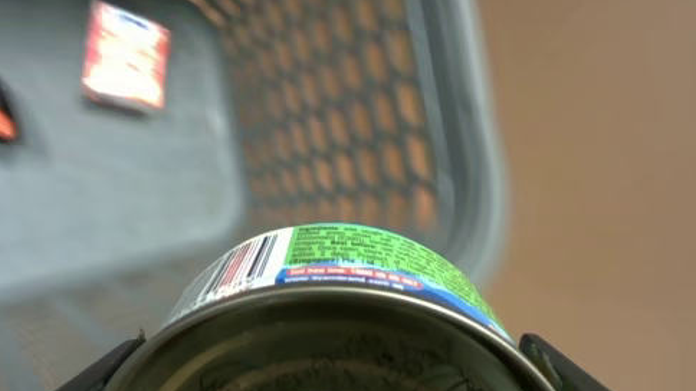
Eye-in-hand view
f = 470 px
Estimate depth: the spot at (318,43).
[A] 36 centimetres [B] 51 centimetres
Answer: A
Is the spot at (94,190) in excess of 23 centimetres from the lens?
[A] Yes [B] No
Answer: A
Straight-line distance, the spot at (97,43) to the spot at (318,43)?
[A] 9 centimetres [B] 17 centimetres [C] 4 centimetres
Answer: B
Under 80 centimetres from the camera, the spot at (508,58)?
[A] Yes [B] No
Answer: A
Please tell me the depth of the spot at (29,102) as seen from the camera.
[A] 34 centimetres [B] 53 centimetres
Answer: A
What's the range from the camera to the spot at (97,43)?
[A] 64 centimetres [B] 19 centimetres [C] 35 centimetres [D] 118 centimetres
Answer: C
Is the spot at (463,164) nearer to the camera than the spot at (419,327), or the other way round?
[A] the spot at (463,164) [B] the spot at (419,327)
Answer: B
